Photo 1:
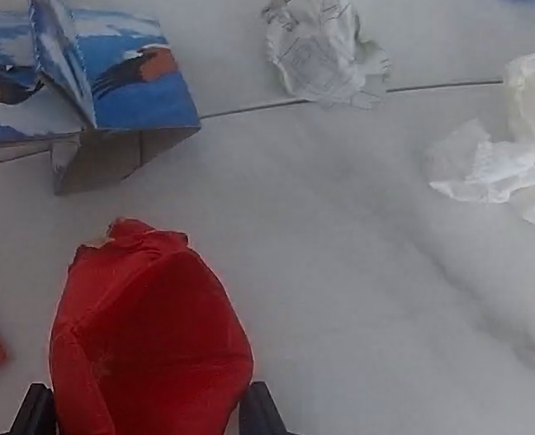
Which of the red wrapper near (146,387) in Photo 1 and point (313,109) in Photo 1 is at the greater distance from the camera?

Point (313,109) in Photo 1

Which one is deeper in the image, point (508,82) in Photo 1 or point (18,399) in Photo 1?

Point (508,82) in Photo 1

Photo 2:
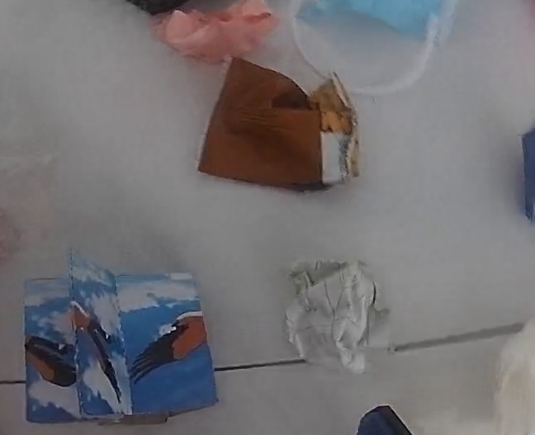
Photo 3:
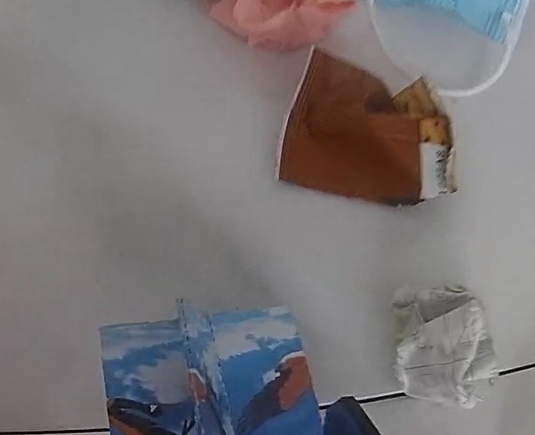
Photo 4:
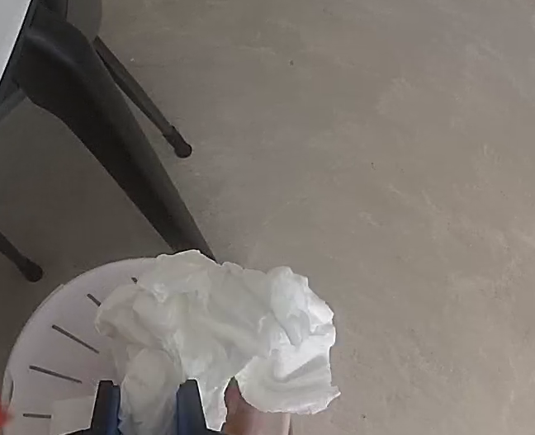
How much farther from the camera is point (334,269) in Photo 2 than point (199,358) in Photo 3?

4.1 cm

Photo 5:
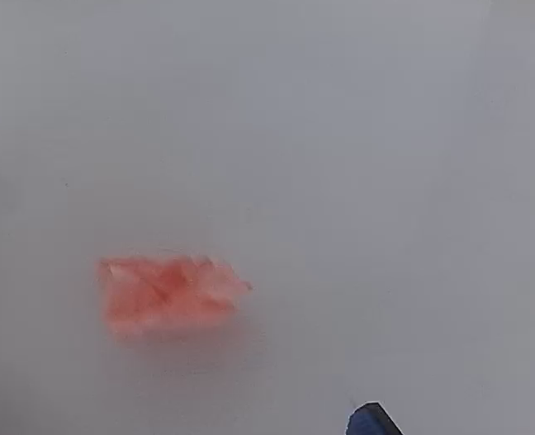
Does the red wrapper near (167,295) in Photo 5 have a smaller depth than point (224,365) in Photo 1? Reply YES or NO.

NO

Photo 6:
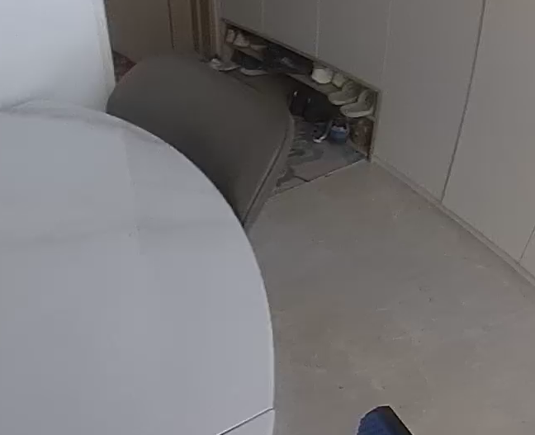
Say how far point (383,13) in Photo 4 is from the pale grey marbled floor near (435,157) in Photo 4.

43.9 cm

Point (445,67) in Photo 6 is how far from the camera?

169.6 cm

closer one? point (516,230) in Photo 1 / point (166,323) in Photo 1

Point (166,323) in Photo 1

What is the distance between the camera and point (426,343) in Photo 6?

145.9 cm

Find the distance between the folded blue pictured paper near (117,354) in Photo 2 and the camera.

15.3 cm

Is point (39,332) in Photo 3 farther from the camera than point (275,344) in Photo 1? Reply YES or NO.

YES

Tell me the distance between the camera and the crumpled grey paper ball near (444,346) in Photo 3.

14.8 cm

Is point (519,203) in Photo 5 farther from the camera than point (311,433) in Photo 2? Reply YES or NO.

YES

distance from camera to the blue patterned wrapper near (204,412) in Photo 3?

12.6 cm

